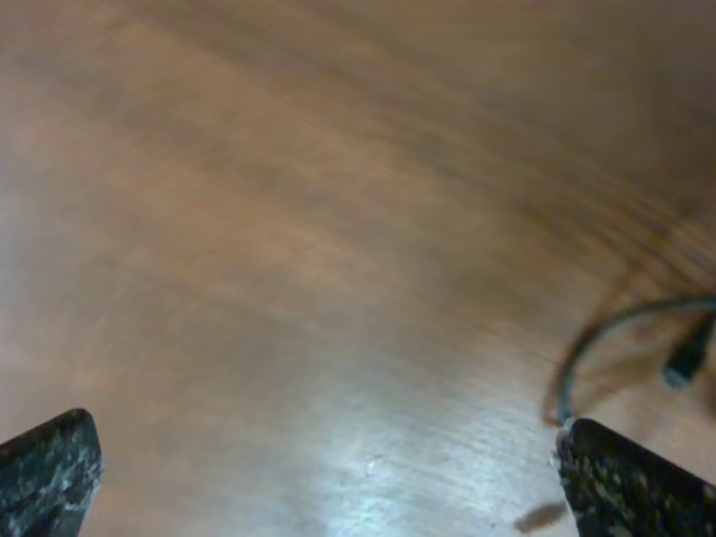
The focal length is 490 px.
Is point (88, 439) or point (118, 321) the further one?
point (118, 321)

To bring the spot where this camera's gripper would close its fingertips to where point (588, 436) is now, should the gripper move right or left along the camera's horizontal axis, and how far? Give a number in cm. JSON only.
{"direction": "right", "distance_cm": 4.7}

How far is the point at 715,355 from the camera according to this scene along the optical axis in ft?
1.019

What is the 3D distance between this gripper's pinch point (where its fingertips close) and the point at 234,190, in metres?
0.156

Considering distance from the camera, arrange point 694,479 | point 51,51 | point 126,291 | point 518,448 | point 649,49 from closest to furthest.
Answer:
point 694,479 < point 51,51 < point 126,291 < point 649,49 < point 518,448

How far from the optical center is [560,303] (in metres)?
0.277

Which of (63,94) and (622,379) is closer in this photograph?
(63,94)

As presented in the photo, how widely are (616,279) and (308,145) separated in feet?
0.626

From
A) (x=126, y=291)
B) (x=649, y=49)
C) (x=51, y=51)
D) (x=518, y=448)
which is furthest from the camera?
(x=518, y=448)

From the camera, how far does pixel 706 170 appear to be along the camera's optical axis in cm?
27.4

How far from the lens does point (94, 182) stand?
210mm

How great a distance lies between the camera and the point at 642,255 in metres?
0.280

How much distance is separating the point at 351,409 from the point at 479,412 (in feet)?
0.253

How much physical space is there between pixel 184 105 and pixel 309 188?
6.6 cm

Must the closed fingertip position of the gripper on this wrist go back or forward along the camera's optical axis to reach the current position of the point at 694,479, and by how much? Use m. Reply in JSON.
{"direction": "back", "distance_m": 0.024}

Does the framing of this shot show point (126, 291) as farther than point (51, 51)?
Yes

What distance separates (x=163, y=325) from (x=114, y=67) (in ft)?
0.388

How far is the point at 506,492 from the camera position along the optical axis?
1.004ft

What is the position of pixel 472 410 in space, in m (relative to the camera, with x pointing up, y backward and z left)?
(-0.083, -0.284, -0.066)

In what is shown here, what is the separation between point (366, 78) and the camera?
0.732ft

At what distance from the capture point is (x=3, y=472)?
0.066 m

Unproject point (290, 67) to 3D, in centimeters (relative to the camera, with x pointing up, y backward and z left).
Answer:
(9.0, -21.5, 3.0)

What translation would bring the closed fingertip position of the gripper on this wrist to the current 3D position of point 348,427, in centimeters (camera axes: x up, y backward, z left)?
(-5.5, -17.5, 0.1)

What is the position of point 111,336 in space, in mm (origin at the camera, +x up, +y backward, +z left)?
(-33, -229, 120)

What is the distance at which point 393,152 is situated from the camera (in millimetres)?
235

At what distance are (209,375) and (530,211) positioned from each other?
7.37 inches

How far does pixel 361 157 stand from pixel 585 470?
17.3cm
